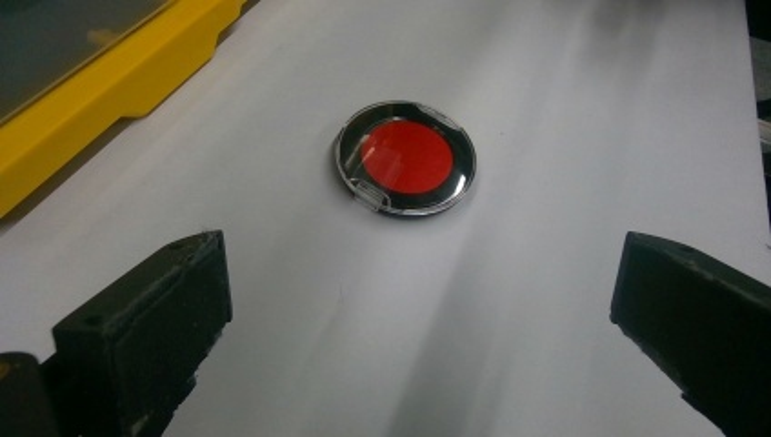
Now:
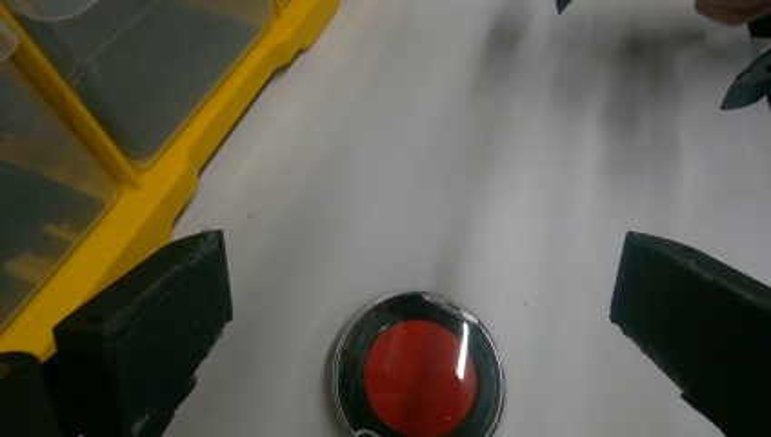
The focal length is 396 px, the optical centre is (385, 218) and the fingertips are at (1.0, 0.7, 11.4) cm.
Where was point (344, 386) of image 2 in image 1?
[343, 159]
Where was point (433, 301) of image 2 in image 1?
[425, 111]
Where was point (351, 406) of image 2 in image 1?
[350, 169]
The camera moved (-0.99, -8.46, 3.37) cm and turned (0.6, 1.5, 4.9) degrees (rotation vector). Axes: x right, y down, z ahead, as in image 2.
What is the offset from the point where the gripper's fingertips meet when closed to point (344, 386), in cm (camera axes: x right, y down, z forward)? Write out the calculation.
Same point in image 1: (343, 159)
Lens distortion: small
With the camera's turn undone = (343, 159) rotated by (-0.6, -1.5, -4.9) degrees = (328, 167)
Shift in y = 167 − 386 = -219 px
Pixels from centre = 167 − 218 = -51 px
Depth = (focal length × move down − pixels from centre × move ahead) ÷ shift = (396 × (-8.46) − (-51) × 3.37) ÷ (-219) = (-3350.16 − (-171.87)) ÷ (-219) = -3178.29 ÷ (-219) = 14.5 cm
Right of the camera = (x − centre x) × depth ÷ focal length = (344 − 385) × 14.5 ÷ 396 = -1.5 cm
Down from the camera = (y − centre y) × depth ÷ focal length = (386 − 218) × 14.5 ÷ 396 = 6.2 cm
Offset = (right, down, depth) − fingertips = (-1.5, 6.2, 14.5) − (1.0, 0.7, 11.4) = (-2.5, 5.5, 3.1) cm
Between the fingers? no
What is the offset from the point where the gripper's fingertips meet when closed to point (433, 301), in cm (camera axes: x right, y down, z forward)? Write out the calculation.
Same point in image 1: (425, 111)
Lens distortion: small
With the camera's turn undone = (425, 111) rotated by (-0.6, -1.5, -4.9) degrees = (405, 113)
Shift in y = 113 − 301 = -188 px
Pixels from centre = 113 − 218 = -105 px
Depth = (focal length × move down − pixels from centre × move ahead) ÷ shift = (396 × (-8.46) − (-105) × 3.37) ÷ (-188) = (-3350.16 − (-353.85)) ÷ (-188) = -2996.31 ÷ (-188) = 15.9 cm
Right of the camera = (x − centre x) × depth ÷ focal length = (433 − 385) × 15.9 ÷ 396 = 1.9 cm
Down from the camera = (y − centre y) × depth ÷ focal length = (301 − 218) × 15.9 ÷ 396 = 3.3 cm
Offset = (right, down, depth) − fingertips = (1.9, 3.3, 15.9) − (1.0, 0.7, 11.4) = (0.9, 2.6, 4.5) cm
Between the fingers? no
